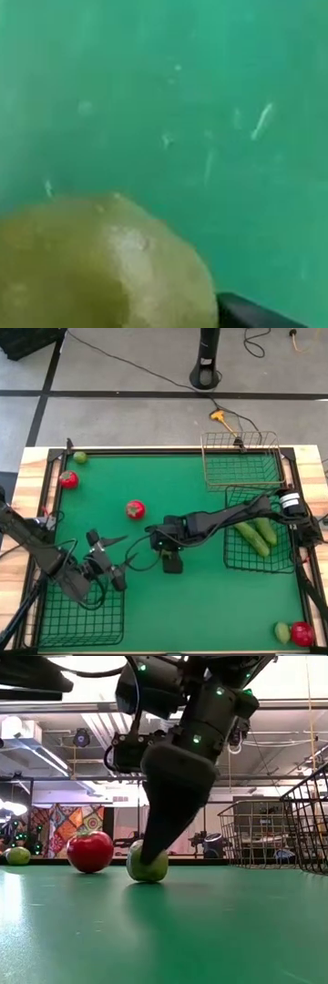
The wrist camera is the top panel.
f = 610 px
<question>What's the camera depth reading for pixel x=253, y=115, in inches? Roughly is fine.</question>
<answer>6 inches</answer>
<question>What's the camera depth reading for pixel x=304, y=124, in inches? Roughly is fine.</question>
<answer>6 inches</answer>
<question>What's the camera depth reading for the small round light-green fruit at x=62, y=324, in inches? Roughly is fine.</question>
<answer>4 inches</answer>
